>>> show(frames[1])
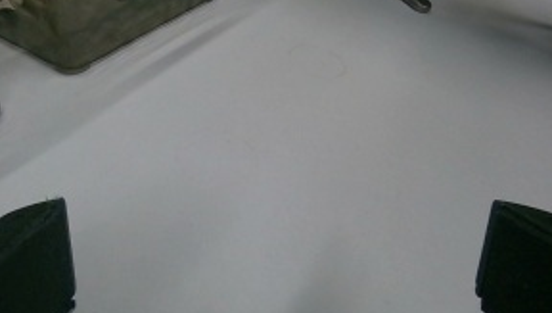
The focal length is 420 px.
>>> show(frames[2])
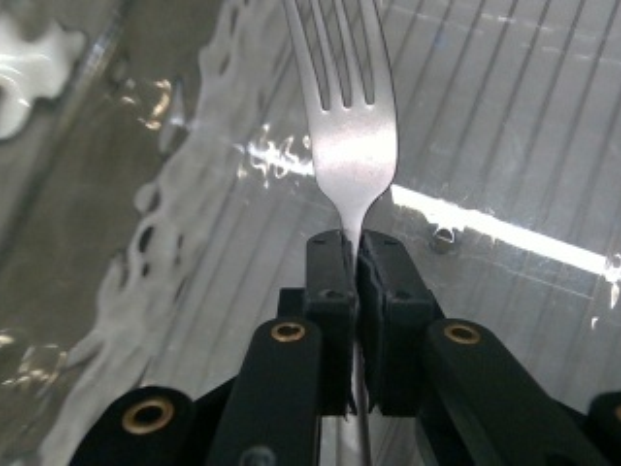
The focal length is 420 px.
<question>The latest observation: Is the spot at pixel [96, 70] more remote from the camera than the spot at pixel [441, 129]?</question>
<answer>yes</answer>
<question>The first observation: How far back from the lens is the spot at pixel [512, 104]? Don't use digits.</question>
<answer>twelve inches</answer>
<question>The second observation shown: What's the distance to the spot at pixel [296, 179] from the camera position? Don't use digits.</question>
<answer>six inches</answer>
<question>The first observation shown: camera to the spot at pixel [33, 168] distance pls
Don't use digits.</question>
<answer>seven inches</answer>
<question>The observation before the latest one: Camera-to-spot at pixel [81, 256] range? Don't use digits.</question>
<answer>six inches</answer>
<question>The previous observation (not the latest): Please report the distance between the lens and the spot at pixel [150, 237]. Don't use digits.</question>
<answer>six inches</answer>
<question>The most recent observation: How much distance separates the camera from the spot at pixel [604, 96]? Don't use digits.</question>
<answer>five inches</answer>
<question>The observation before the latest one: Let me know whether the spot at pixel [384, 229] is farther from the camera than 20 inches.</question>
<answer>no</answer>
